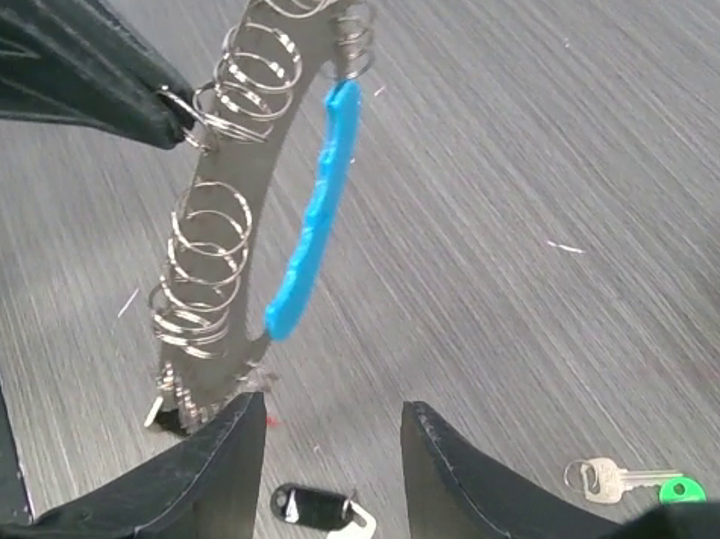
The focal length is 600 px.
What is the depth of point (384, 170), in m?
0.42
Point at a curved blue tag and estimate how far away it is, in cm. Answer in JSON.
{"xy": [323, 215], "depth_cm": 25.5}
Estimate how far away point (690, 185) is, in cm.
38.3
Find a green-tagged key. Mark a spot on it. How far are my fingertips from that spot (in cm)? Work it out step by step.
Where the fingertips would meet: at (329, 414), depth ≈ 14.9 cm
Green-tagged key: at (679, 488), depth ≈ 31.2 cm
Forward = object depth - fingertip depth = 31.2 - 14.9 = 16.3 cm
Right of the fingertips ≈ 18.2 cm
Down from the fingertips ≈ 5.9 cm
Distance = √(forward² + right² + down²) = √(16.3² + 18.2² + 5.9²) = 25.1 cm
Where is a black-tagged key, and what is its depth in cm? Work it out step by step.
Location: (316, 509)
Edges: (272, 499), (352, 517)
Size in pixels = √((352 - 272)² + (517 - 499)²) = 82 px
Physical size ≈ 4.7 cm
Distance = focal length · physical size / size in pixels = 600 · 4.7 / 82 = 34.4 cm
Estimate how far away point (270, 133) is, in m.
0.17
